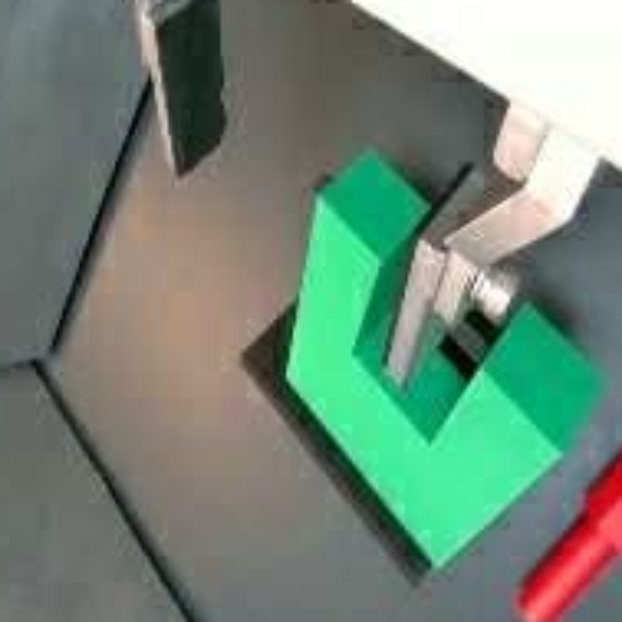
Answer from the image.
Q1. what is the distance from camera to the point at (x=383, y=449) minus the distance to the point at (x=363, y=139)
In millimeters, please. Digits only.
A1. -50

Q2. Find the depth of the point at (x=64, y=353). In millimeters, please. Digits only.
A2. 379

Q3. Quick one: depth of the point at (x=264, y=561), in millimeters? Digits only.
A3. 310

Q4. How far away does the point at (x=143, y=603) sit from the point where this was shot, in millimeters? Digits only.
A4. 329

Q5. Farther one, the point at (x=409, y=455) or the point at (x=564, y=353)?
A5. point at (x=409, y=455)

